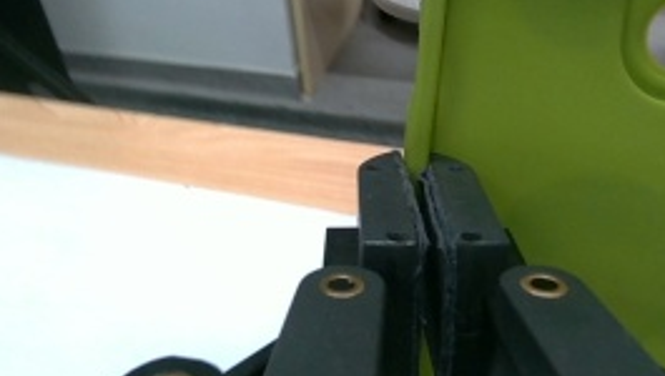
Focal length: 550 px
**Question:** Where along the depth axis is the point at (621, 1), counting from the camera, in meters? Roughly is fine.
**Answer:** Maybe 0.11 meters.

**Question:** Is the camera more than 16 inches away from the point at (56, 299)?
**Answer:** nope

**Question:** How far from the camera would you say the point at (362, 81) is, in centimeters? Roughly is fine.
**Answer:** The depth is 165 centimeters.

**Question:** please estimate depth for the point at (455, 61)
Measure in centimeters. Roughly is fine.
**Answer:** The camera is 12 centimeters from the point at (455, 61).

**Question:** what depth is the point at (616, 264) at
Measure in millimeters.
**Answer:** Somewhere near 128 millimeters.

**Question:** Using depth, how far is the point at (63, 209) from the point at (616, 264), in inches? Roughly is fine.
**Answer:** roughly 13 inches

